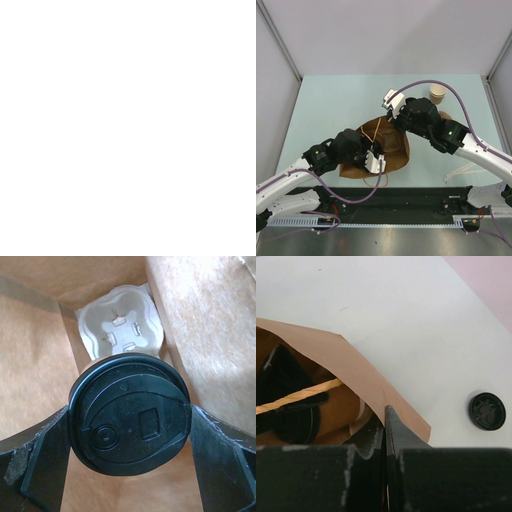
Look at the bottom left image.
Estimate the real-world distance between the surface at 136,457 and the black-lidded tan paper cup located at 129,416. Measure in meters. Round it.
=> 0.03
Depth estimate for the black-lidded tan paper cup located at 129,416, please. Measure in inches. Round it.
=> 5
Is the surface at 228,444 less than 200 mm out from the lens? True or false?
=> true
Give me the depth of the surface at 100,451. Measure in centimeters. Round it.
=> 12
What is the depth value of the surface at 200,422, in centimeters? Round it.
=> 12
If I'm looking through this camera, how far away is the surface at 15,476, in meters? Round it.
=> 0.07
